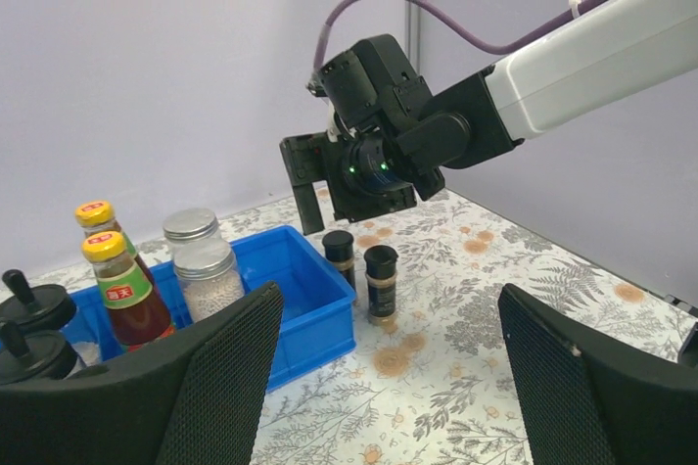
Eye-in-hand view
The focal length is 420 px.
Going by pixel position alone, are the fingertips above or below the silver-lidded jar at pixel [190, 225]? The fingertips appear below the silver-lidded jar at pixel [190, 225] in the photo.
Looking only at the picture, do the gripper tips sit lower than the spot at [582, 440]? No.
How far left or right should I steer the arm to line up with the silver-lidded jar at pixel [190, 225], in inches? Around 9.1 inches left.
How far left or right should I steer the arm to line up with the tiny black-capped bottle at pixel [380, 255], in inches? Around 0.8 inches left.
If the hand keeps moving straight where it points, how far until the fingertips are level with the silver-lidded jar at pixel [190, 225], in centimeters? Around 23.2 centimeters forward.
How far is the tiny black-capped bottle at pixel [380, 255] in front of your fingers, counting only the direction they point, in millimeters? Roughly 234 millimeters ahead of the tips.
